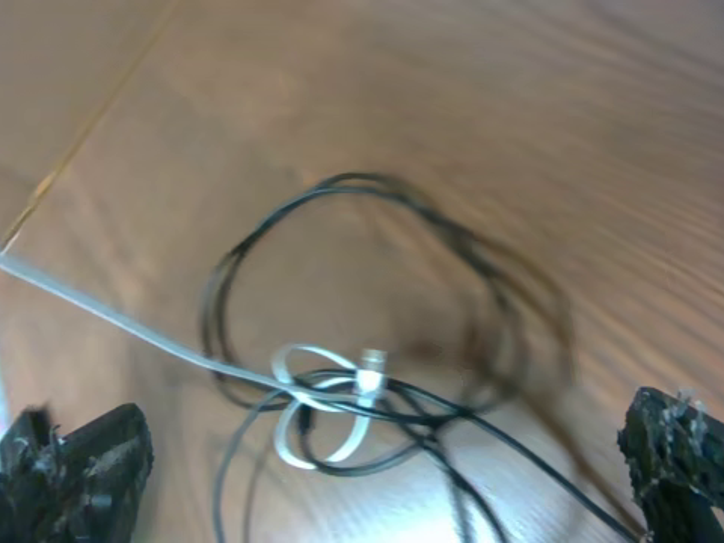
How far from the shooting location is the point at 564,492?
25.9 centimetres

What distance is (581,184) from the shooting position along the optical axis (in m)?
0.311

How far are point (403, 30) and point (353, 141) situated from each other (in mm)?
118

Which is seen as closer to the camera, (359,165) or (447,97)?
(447,97)

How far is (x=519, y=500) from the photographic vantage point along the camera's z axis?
27.0 cm

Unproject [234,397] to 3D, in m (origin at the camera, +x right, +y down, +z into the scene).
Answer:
(-0.106, 0.105, 0.412)

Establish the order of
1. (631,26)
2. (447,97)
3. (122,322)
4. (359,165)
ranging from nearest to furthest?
(631,26) → (447,97) → (359,165) → (122,322)

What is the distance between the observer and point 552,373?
0.282 metres

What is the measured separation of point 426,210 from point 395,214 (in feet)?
0.085

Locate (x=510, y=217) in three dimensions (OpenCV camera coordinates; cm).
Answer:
(10.1, -3.6, 33.0)

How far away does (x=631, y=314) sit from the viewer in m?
0.270

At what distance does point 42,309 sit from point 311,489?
500 mm

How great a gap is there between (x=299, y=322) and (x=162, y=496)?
194 millimetres

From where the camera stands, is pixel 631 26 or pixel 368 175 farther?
pixel 368 175

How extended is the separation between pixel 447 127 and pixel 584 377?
0.215 metres

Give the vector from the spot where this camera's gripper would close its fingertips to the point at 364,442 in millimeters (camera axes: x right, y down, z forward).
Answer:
(0, 82, 238)

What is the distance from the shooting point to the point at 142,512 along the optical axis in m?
0.426

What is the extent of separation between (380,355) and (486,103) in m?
0.207

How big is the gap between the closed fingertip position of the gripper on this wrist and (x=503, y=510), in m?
0.218

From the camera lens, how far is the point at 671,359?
25.2 cm

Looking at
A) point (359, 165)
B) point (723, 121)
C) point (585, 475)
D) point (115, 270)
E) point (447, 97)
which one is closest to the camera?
point (585, 475)

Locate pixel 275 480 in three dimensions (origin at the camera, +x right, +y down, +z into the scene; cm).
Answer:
(-6.3, 15.4, 36.1)

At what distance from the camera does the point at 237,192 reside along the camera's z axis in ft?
1.656

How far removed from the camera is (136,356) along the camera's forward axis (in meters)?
0.504

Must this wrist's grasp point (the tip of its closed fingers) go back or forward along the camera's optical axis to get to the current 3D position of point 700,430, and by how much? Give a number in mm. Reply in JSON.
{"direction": "back", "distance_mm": 21}

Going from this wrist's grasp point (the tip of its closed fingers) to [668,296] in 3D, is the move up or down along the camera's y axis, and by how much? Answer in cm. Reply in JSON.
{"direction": "up", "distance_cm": 2.1}

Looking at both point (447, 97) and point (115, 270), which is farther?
point (115, 270)
